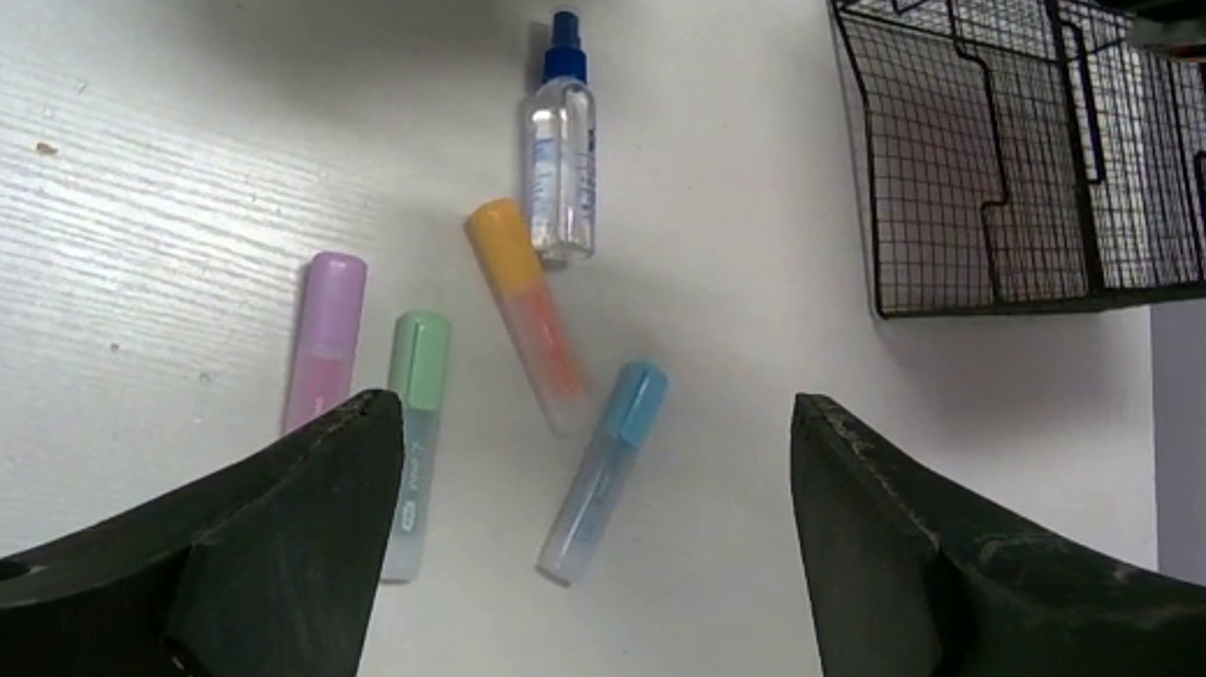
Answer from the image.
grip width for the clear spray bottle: 3.5 cm
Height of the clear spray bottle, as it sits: 2.4 cm
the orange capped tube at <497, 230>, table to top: 1.6 cm
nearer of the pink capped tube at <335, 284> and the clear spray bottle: the pink capped tube
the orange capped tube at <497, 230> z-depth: 43.6 cm
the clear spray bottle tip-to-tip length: 13.2 cm
